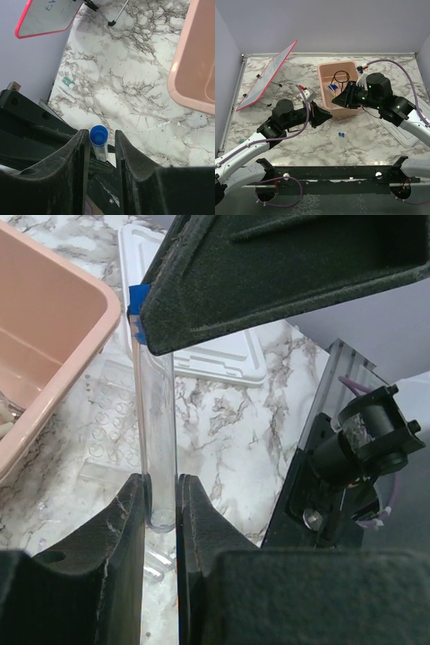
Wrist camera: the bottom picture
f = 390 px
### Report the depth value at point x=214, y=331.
About 111 mm.

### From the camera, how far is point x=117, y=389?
About 452 mm.

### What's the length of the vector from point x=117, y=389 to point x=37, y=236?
About 267 mm.

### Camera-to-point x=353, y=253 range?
About 115 mm.

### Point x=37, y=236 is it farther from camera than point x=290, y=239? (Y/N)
Y.

